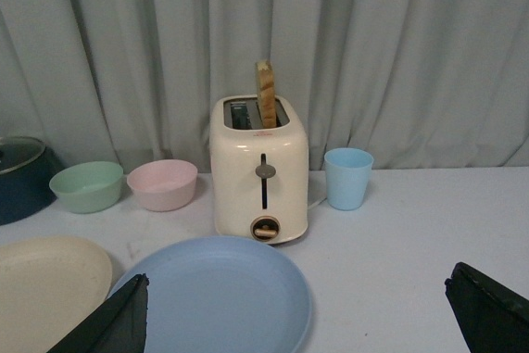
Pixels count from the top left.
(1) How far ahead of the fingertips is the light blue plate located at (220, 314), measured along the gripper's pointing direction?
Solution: Approximately 8.8 inches
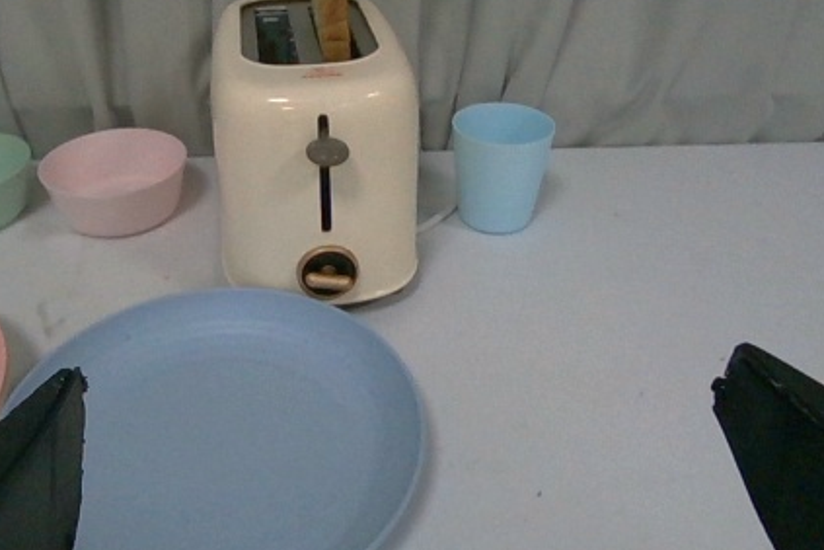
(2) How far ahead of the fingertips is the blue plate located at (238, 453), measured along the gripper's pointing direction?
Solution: Approximately 8.8 inches
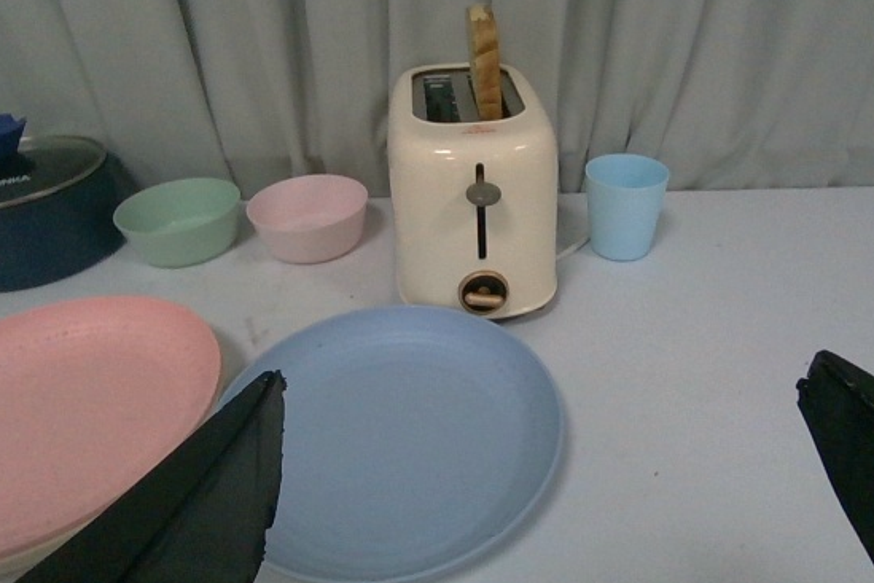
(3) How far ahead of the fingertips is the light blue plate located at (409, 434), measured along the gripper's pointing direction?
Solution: Approximately 9.1 inches
